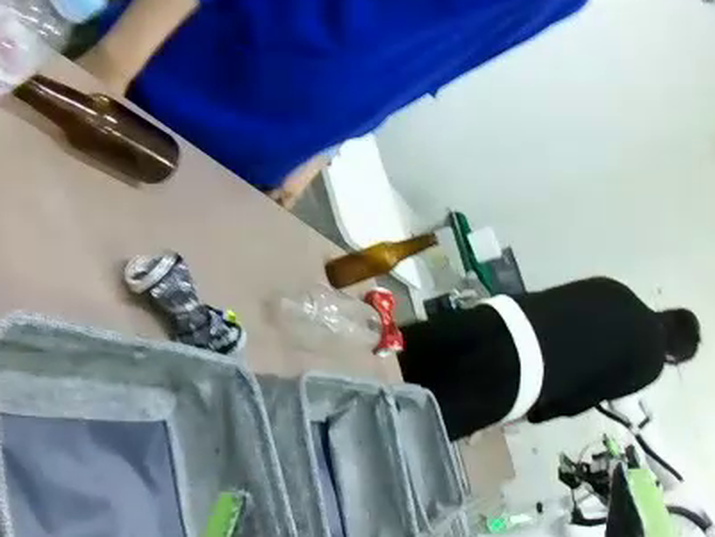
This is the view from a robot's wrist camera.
In terms of distance to the camera, which is greater: the surface at (x=510, y=263) or the surface at (x=667, y=288)?

The surface at (x=667, y=288)

Where along the depth axis is the surface at (x=617, y=109), counting from the camera?

10.2 feet

What distance separates the surface at (x=478, y=207) from the camera?

12.2 feet

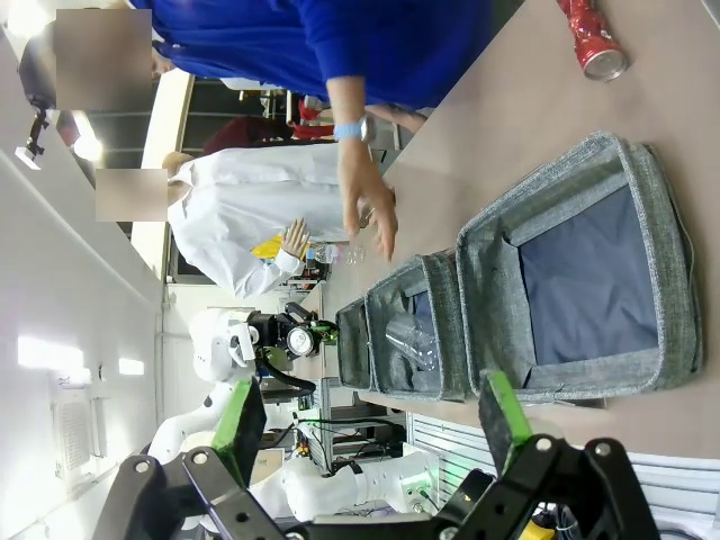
In terms of distance to the camera, which is greater: the surface at (x=169, y=111) or the surface at (x=584, y=180)?

The surface at (x=169, y=111)

Where along the depth axis is the surface at (x=371, y=241), counting from the camera?

3.7 feet

What distance separates the surface at (x=106, y=365) from the camera?

10.7 feet

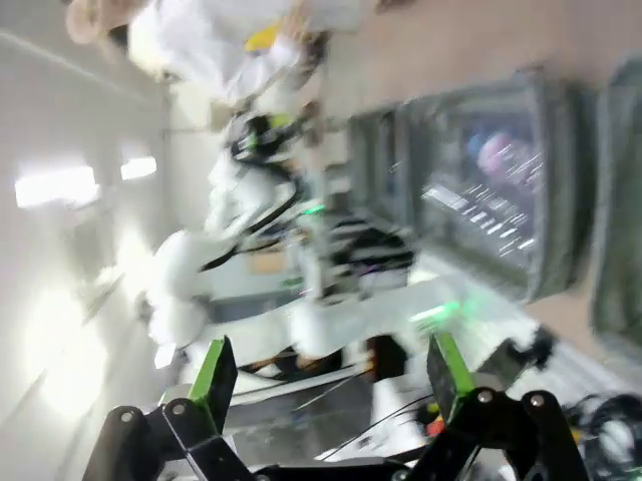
In terms of distance to the camera, which is greater: the surface at (x=405, y=267) or the surface at (x=441, y=35)?

The surface at (x=405, y=267)

Where along the depth axis is the surface at (x=630, y=250), counting from the camera?

0.8 feet

What distance separates the surface at (x=366, y=54) from the camera?

2.8 feet

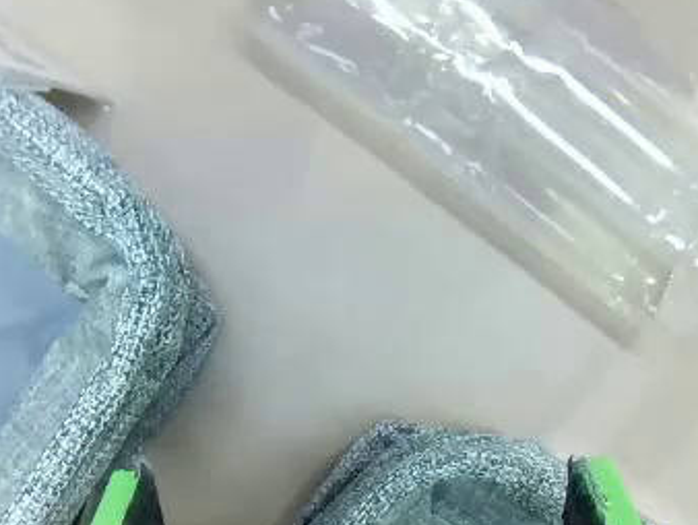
In terms of distance to the camera, which is greater: the surface at (x=544, y=476) or the surface at (x=188, y=54)?

The surface at (x=188, y=54)

Where along the depth axis is the surface at (x=306, y=27), counting from the camera?

0.9 feet

What distance separates the surface at (x=684, y=397) from the camera?

0.9 feet

